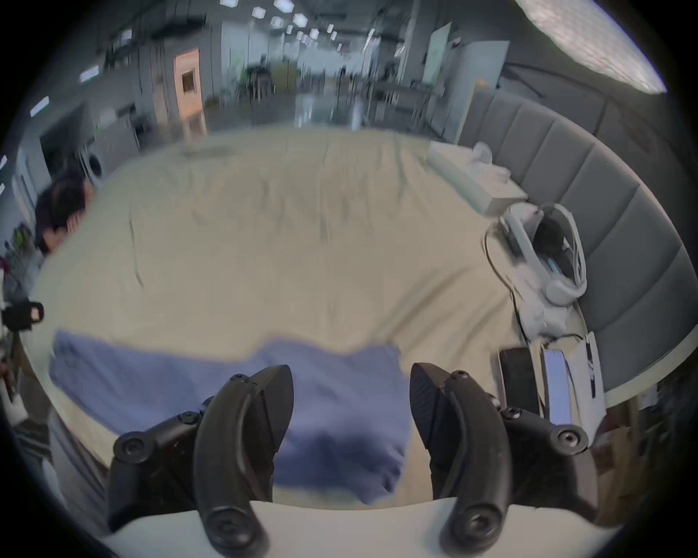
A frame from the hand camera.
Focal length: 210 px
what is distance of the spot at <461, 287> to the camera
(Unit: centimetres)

It's roughly 29.5 cm from the lens.

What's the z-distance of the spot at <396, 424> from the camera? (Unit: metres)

Estimated at 0.180 m.

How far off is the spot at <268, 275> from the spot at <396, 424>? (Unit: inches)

Roughly 9.6 in.

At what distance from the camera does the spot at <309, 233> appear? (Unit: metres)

Roughly 0.328 m from the viewpoint.

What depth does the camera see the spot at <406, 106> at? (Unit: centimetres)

It's 390.0 cm away.

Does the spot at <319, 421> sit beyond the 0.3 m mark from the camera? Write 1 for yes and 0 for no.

0

